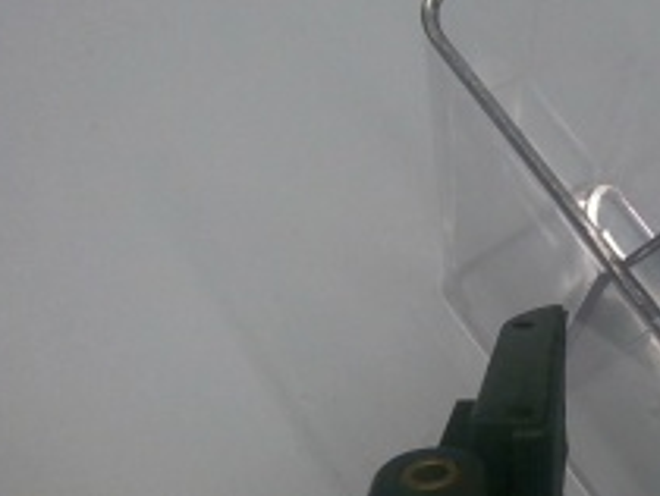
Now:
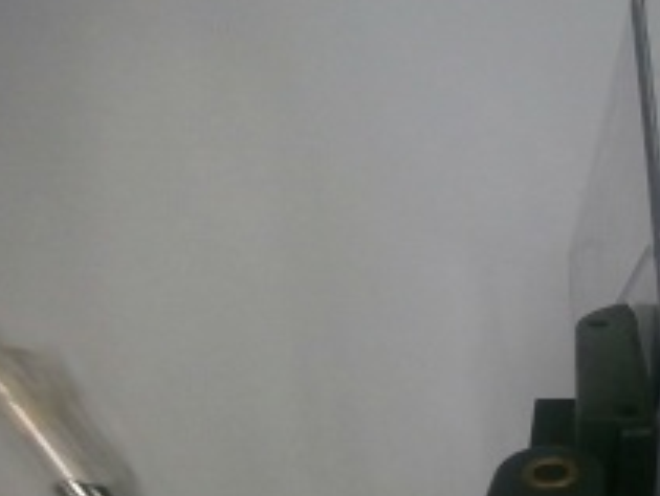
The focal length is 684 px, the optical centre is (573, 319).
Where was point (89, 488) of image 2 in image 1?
out of view
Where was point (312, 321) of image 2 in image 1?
out of view
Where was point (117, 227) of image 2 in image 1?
out of view
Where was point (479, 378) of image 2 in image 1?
out of view
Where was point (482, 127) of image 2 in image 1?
out of view
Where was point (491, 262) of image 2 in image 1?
out of view
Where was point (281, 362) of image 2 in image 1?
out of view
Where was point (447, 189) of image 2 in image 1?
out of view
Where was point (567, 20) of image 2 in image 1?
out of view
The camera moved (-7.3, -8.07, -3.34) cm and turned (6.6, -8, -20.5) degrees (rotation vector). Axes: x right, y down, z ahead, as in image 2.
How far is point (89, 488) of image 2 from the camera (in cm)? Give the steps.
Same point in image 1: out of view, so can't triangulate
Depth ≈ 18.4 cm
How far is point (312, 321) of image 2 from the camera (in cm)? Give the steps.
Same point in image 1: out of view, so can't triangulate
Depth ≈ 21.4 cm
